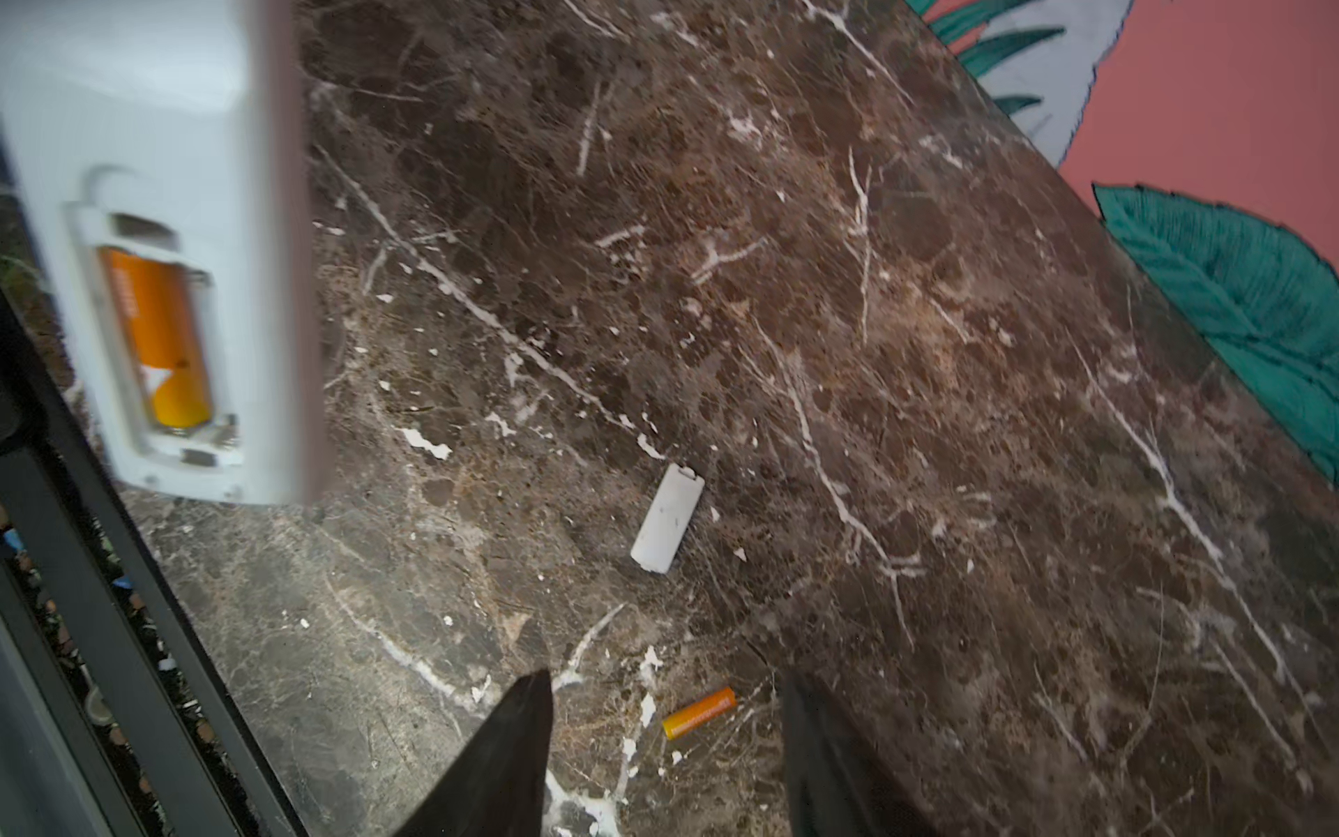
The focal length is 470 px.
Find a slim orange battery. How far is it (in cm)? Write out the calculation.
Position in the image: (155, 312)
Edge pixels: (139, 257), (192, 426)
Size in the image = sqrt((192 - 139)^2 + (426 - 257)^2) = 177 px
Physical size ≈ 4.0 cm
Depth = focal length * physical size / size in the image = 470 * 4.0 / 177 = 10.6 cm
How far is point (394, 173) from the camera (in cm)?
32.1
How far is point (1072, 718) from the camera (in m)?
0.309
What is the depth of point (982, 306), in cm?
38.0
